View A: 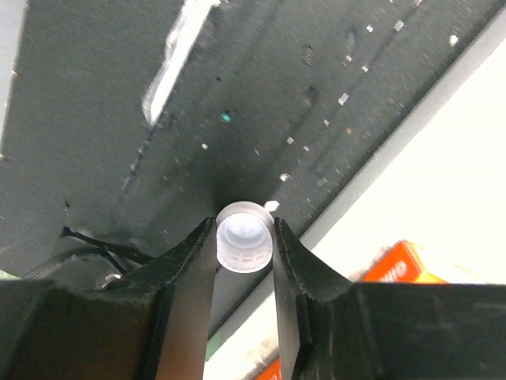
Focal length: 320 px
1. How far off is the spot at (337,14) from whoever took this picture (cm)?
11.0 centimetres.
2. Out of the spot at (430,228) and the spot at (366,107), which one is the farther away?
The spot at (430,228).
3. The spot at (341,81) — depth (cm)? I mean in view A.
12.3 centimetres.
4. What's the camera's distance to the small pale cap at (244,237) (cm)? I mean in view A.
14.5 centimetres.
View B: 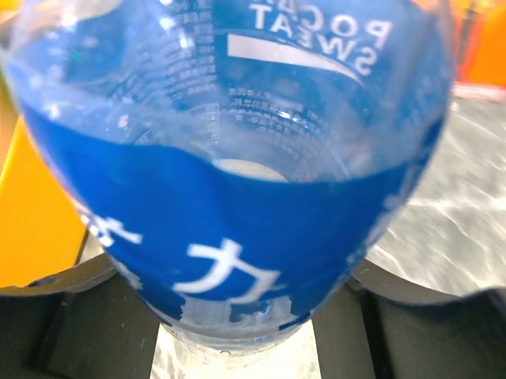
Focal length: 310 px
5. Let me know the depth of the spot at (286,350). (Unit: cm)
26.8 centimetres.
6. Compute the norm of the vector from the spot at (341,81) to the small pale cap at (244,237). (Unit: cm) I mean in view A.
7.6 centimetres.
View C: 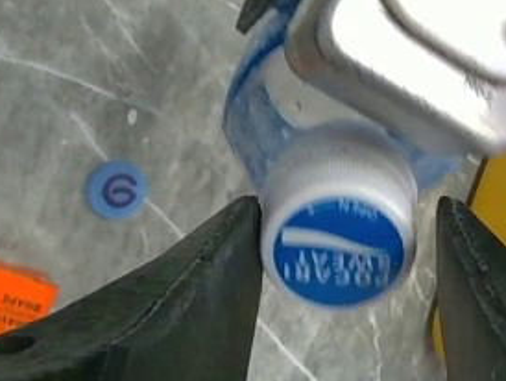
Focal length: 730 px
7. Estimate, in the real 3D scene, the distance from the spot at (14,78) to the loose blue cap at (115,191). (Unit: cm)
7.9 centimetres.
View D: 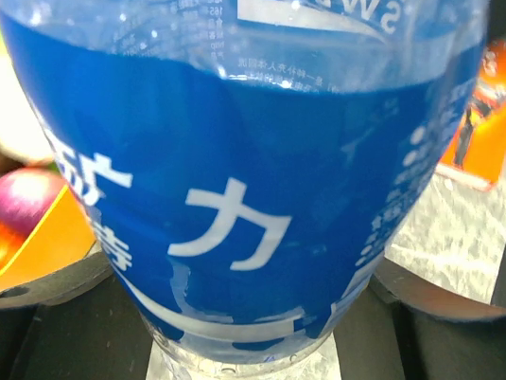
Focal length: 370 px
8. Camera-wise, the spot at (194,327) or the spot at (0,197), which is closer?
The spot at (194,327).
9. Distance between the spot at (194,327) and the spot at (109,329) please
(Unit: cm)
2.8 centimetres.
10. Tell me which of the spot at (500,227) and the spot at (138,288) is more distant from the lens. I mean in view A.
The spot at (500,227).
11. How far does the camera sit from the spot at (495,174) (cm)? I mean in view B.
24.4 centimetres.
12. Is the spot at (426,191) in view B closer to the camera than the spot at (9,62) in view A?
No.
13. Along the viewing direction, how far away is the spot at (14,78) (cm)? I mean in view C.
38.4 centimetres.
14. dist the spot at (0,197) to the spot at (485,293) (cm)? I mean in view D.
45.3 centimetres.
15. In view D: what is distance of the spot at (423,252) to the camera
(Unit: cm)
38.1 centimetres.
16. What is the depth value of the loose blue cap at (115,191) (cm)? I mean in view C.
41.7 centimetres.
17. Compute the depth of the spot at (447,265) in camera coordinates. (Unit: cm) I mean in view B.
24.4 centimetres.
